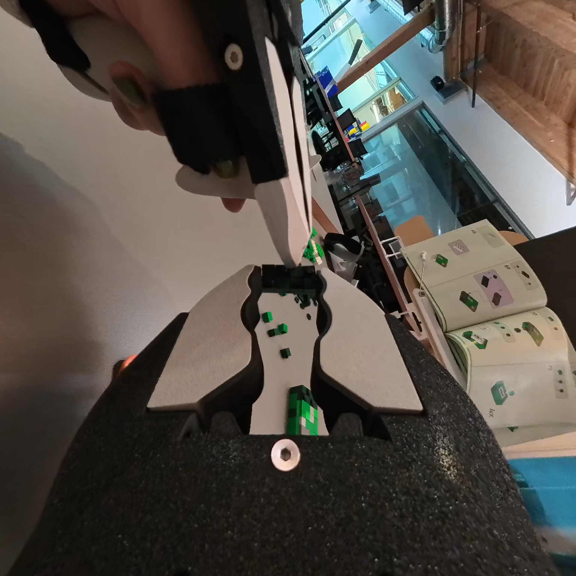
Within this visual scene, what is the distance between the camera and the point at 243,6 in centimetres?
6.2

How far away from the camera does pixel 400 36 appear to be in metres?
3.921

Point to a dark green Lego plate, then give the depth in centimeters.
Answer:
(288, 278), 14.1 centimeters

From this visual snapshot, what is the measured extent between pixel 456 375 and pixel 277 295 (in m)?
0.357

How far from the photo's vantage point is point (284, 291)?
0.141 m

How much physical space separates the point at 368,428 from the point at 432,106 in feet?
20.794

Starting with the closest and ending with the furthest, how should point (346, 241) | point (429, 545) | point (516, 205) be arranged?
point (429, 545) < point (346, 241) < point (516, 205)

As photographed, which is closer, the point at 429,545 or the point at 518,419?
the point at 429,545

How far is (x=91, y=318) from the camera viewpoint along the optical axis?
5.27 inches

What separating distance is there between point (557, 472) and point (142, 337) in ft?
14.561

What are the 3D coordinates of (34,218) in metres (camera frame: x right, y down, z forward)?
(-0.135, -0.037, 0.129)

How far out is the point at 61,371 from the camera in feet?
0.377

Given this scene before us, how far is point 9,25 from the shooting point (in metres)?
0.156

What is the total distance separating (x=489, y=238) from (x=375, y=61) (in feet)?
17.758

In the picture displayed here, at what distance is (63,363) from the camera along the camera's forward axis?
0.117 meters

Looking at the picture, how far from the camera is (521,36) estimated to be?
3.223 meters

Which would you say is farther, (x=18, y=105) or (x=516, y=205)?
(x=516, y=205)

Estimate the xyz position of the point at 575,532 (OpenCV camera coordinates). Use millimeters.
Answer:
(2753, 2342, 2314)

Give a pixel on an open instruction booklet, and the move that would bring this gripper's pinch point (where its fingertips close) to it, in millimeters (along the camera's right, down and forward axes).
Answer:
[486,311], offset (351, 51, 285)
